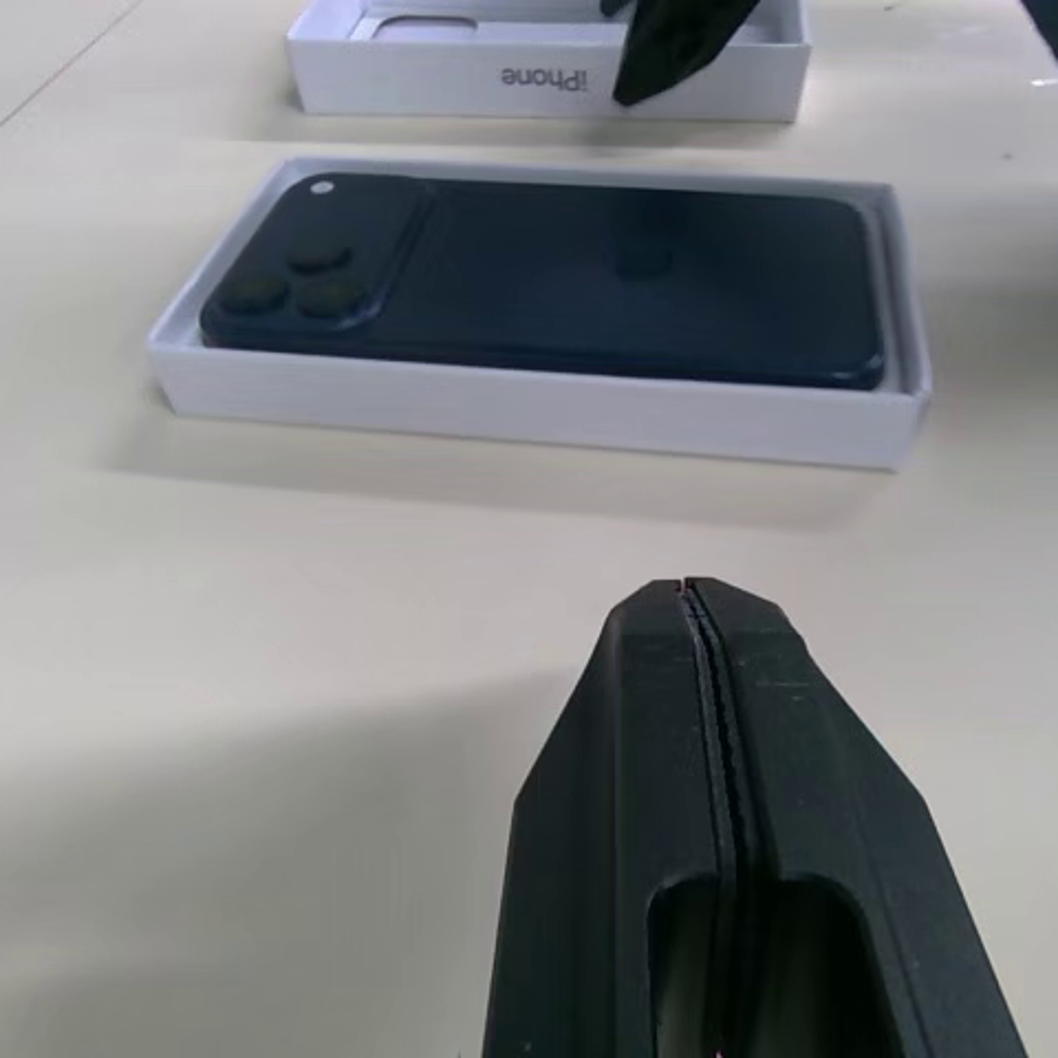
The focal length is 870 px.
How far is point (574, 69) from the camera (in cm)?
27.3
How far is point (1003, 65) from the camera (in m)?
0.33
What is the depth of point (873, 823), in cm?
6.3
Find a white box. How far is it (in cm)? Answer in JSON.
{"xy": [560, 408], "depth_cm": 18.2}
